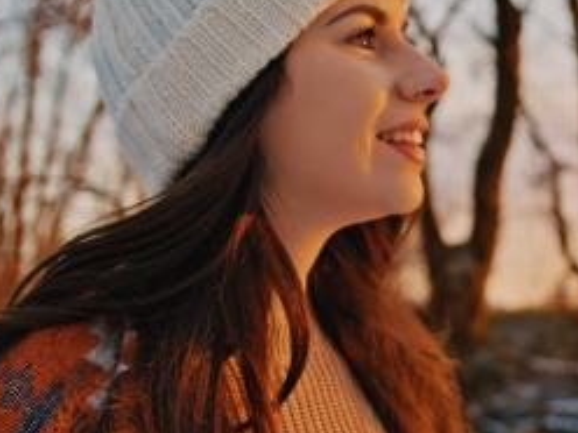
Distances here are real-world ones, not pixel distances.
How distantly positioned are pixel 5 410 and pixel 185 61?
1.60ft

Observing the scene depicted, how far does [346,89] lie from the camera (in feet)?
4.75

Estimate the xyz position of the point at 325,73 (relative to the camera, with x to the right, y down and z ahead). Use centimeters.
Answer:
(4, -16, 146)

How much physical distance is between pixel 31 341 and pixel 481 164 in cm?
621

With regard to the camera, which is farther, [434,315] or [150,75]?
[434,315]

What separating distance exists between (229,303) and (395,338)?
45 cm

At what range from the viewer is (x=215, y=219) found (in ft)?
4.63

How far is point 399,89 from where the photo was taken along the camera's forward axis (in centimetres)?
147

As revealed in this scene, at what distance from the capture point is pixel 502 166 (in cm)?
730

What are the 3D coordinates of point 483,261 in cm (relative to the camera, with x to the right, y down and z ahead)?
(114, 27, 744)

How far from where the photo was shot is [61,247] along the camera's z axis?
1.45 metres

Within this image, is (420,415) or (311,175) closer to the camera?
(311,175)

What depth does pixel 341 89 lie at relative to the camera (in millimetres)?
1448

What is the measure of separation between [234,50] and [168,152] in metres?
0.15

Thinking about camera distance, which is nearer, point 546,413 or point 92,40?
point 92,40

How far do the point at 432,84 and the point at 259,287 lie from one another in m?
0.31

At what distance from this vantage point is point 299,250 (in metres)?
1.52

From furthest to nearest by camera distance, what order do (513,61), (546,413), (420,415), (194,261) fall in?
1. (513,61)
2. (546,413)
3. (420,415)
4. (194,261)

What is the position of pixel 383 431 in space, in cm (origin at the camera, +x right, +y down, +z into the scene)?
(12, 28, 164)

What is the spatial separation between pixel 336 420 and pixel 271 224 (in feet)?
0.83

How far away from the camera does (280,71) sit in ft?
4.84

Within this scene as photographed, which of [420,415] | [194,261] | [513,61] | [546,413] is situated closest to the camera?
[194,261]

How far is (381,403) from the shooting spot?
1.68 meters
